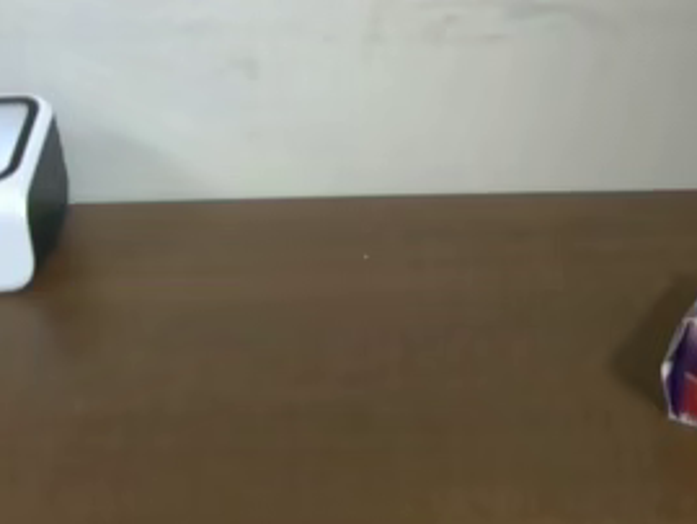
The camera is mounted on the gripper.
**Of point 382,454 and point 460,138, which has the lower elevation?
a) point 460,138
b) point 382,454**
b)

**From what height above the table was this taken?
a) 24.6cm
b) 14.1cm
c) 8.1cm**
a)

